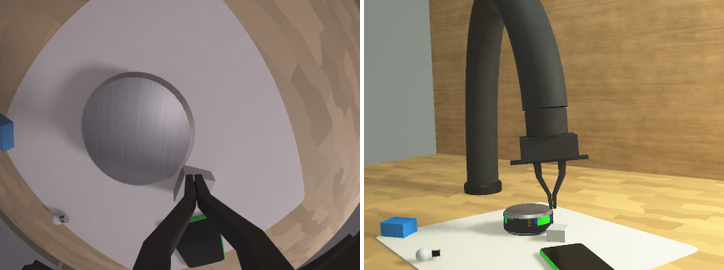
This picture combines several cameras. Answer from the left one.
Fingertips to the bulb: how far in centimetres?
20.7 centimeters
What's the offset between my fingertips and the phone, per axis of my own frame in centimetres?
Right by 2.1 centimeters / down by 13.4 centimeters / forward by 3.8 centimeters
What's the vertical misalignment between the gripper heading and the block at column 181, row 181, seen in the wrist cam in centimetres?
Down by 1.6 centimeters
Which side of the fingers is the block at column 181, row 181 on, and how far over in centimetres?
Left by 0.8 centimeters
